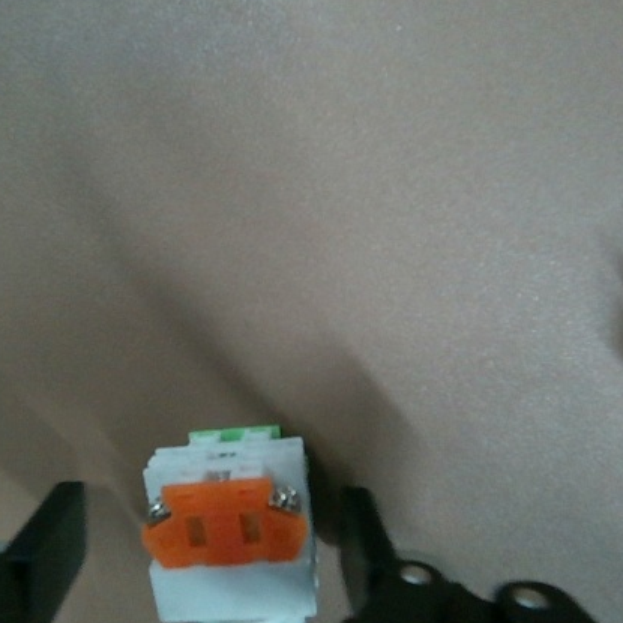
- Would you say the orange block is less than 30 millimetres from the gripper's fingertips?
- no
